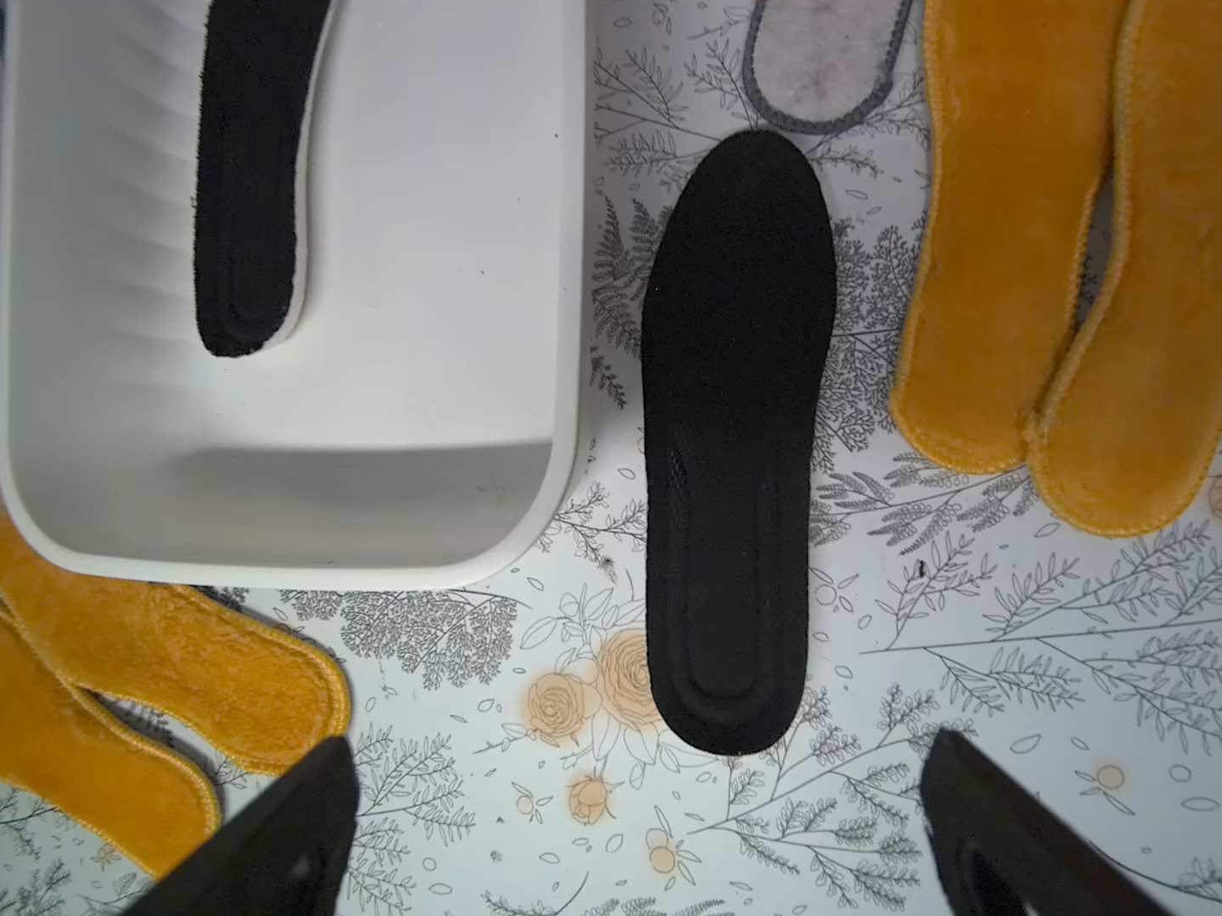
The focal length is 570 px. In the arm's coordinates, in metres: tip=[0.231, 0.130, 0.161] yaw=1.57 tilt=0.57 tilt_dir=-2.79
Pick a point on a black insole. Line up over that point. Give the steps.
Black insole: at (743, 277)
Going straight down, the gripper lands at: (709, 601)
Error right in the picture ~ 0.014 m
Error up in the picture ~ 0.124 m
Picture right, in the arm's axes = (cos(yaw), sin(yaw)) = (cos(1.57), sin(1.57)) = (0.001, 1.000)
Picture up, in the arm's axes = (-sin(yaw), cos(yaw)) = (-1.000, 0.001)
Move = error right * picture right + error up * picture up = 0.014 * (0.001, 1.000) + 0.124 * (-1.000, 0.001) = (-0.124, 0.014) m
New position = tip + move = (0.231, 0.130) + (-0.124, 0.014) = (0.107, 0.144) m
Length of the move = sqrt((-0.124)**2 + 0.014**2) = 0.125 m
Lined up before the move (within 0.02 m)? 0.125 >= 0.02, so no
